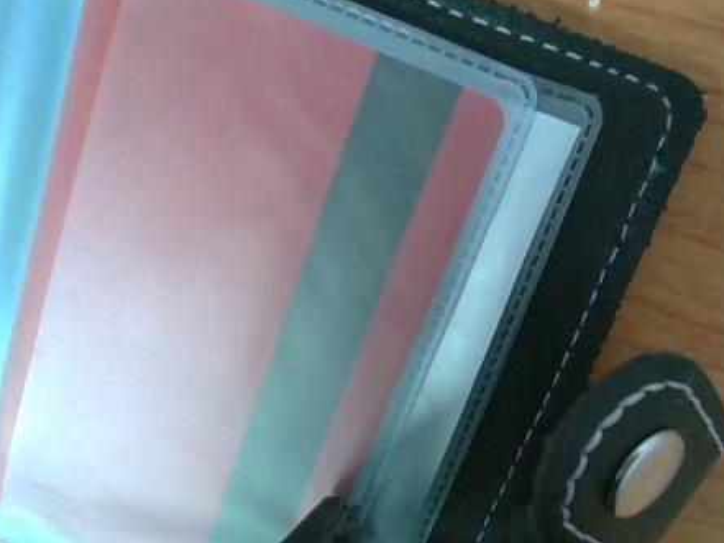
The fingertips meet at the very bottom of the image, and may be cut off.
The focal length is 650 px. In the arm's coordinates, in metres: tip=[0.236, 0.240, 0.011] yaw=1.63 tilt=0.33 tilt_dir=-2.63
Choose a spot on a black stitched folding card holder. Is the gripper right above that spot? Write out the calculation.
Black stitched folding card holder: pixel (353, 197)
Spot straight below the gripper: (441, 524)
Gap right in the picture ≈ -0.009 m
Gap up in the picture ≈ 0.048 m
Picture right, in the arm's axes = (cos(yaw), sin(yaw)) = (cos(1.63), sin(1.63)) = (-0.059, 0.998)
Picture up, in the arm's axes = (-sin(yaw), cos(yaw)) = (-0.998, -0.059)
Move = gap right * picture right + gap up * picture up = -0.009 * (-0.059, 0.998) + 0.048 * (-0.998, -0.059) = (-0.047, -0.012) m
Target = tip + move = (0.236, 0.240) + (-0.047, -0.012) = (0.189, 0.228) m
Length of the move = sqrt((-0.047)^2 + (-0.012)^2) = 0.049 m
Lined up (within 0.02 m)? 0.049 >= 0.02, so no
